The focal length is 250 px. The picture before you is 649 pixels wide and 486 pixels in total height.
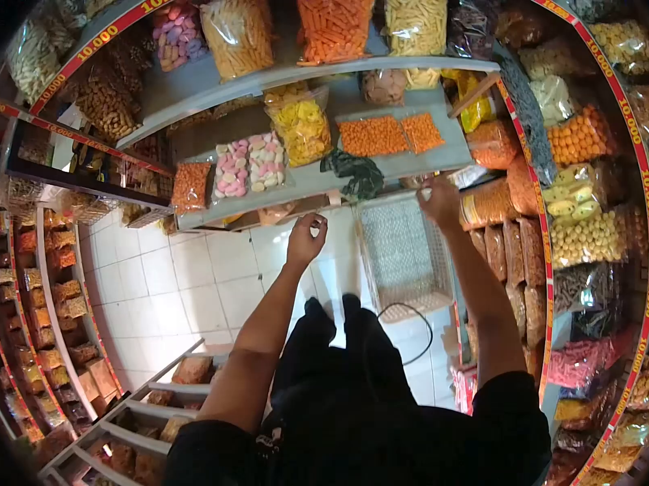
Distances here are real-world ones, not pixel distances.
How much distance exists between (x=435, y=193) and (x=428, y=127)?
0.36m

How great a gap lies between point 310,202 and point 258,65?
746 mm

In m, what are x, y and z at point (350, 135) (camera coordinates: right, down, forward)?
(0.081, -0.346, 0.750)

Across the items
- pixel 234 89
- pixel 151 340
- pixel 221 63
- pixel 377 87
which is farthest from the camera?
pixel 151 340

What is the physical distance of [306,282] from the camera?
1.39 meters

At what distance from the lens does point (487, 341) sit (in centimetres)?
31.7

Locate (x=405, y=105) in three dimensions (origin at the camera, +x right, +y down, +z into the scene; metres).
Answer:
(0.279, -0.484, 0.744)

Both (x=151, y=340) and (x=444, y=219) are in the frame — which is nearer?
(x=444, y=219)

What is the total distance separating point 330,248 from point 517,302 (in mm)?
971

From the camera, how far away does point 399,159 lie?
778 mm

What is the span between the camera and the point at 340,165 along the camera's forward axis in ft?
2.42

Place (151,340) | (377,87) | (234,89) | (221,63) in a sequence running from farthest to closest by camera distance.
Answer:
1. (151,340)
2. (377,87)
3. (234,89)
4. (221,63)

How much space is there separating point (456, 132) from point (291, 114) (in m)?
0.58

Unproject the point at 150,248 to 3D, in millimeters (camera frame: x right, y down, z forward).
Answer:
(-1117, 39, 1317)

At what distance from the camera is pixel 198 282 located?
136.0 centimetres

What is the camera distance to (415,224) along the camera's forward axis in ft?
4.38

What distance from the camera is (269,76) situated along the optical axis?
454 mm

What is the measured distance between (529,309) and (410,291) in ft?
2.35

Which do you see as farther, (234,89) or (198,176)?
(198,176)

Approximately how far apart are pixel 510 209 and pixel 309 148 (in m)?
0.74

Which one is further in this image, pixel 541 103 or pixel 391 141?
pixel 391 141

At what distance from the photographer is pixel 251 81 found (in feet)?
1.50

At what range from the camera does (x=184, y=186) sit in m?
0.71
